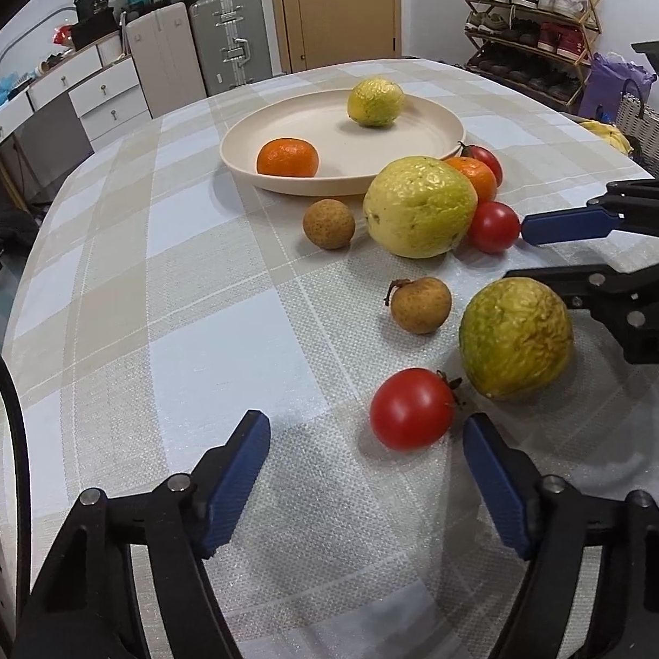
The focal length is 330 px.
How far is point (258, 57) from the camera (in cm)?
149.2
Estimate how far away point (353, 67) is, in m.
0.555
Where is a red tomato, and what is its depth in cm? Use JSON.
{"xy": [414, 405], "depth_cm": 13.2}
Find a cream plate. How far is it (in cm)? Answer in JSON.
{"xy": [354, 151], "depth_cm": 29.9}
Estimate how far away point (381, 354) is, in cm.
18.0
